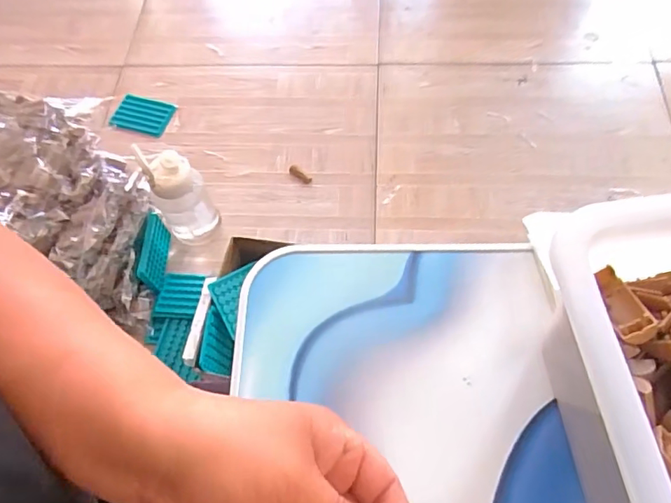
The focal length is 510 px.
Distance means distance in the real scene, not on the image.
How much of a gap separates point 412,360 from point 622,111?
98.8 centimetres

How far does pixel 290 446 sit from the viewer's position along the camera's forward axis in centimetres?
21.4

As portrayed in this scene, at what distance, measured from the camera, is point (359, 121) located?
1.070 metres

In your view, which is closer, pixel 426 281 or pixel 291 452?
pixel 291 452

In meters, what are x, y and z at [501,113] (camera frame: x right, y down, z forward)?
(0.350, -0.292, 1.073)

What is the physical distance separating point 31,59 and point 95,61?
164 mm

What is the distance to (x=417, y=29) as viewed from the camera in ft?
3.955

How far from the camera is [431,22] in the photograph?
3.985 ft

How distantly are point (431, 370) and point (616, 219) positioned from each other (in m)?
0.143

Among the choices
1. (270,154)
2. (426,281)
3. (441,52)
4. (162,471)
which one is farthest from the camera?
(441,52)

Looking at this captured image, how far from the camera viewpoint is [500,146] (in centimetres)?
103.8

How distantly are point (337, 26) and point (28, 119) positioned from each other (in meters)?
0.728

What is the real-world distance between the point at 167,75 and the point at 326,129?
0.409 metres

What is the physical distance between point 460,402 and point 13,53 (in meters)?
1.364

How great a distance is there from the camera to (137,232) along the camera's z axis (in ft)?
2.771

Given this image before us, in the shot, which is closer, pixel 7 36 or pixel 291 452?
pixel 291 452

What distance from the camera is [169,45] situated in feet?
3.915

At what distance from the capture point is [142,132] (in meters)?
1.103

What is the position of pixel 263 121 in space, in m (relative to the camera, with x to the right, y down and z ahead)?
(-0.154, -0.276, 1.076)

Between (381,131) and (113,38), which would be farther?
(113,38)

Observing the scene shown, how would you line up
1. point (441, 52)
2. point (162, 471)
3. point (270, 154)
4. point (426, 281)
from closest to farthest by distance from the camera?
point (162, 471) → point (426, 281) → point (270, 154) → point (441, 52)

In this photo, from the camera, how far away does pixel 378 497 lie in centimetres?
23.8

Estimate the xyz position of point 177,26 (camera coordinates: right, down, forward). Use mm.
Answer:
(-390, -556, 1254)
